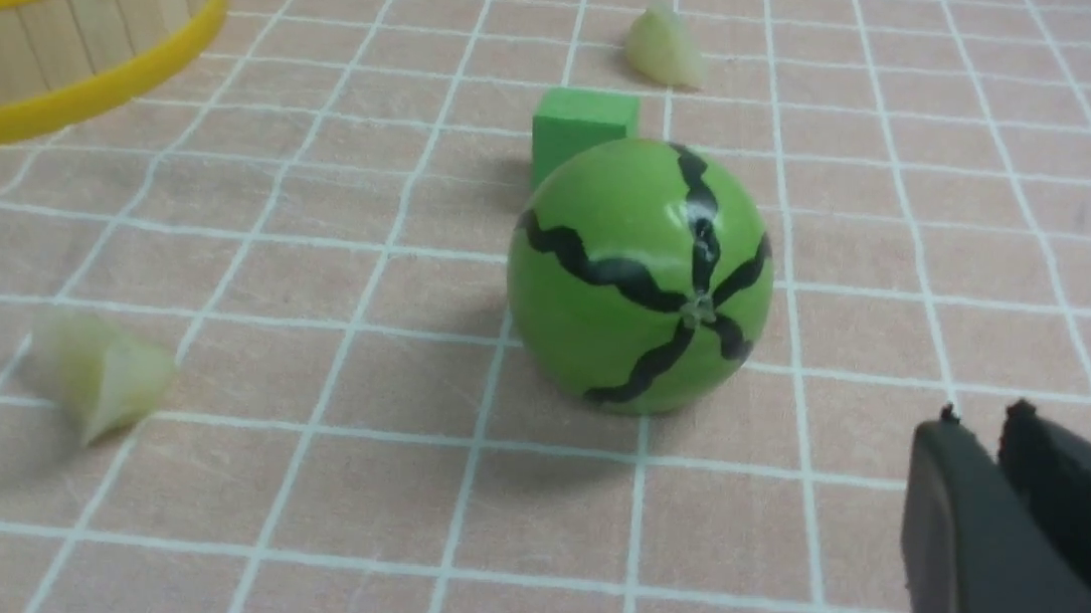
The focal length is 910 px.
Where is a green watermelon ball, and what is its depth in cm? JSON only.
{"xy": [641, 254], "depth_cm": 23.2}
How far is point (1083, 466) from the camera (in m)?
0.089
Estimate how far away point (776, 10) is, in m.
0.490
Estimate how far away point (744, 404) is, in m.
0.287
